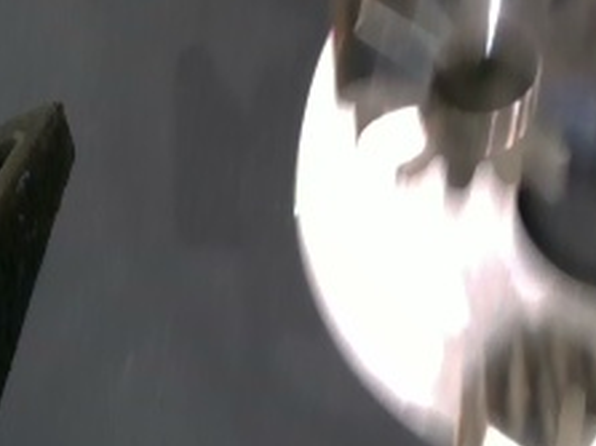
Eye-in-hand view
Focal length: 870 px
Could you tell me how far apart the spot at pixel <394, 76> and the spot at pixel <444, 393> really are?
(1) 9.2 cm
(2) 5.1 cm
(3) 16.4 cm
(1) 9.2 cm
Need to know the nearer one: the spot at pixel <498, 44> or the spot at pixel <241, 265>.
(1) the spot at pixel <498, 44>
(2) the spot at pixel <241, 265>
(1) the spot at pixel <498, 44>
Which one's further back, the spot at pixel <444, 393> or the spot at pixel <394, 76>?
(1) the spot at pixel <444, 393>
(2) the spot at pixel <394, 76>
(1) the spot at pixel <444, 393>
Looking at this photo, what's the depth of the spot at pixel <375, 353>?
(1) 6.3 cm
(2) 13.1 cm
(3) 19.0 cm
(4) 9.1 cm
(3) 19.0 cm
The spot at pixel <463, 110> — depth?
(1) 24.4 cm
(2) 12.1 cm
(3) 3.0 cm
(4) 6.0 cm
(2) 12.1 cm
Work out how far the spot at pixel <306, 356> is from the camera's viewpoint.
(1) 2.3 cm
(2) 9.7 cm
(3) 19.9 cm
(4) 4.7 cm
(3) 19.9 cm
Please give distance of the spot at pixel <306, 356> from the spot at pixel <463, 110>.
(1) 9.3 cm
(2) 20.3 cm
(1) 9.3 cm
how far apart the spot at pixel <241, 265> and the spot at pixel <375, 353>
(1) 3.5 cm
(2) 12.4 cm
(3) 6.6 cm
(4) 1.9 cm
(1) 3.5 cm
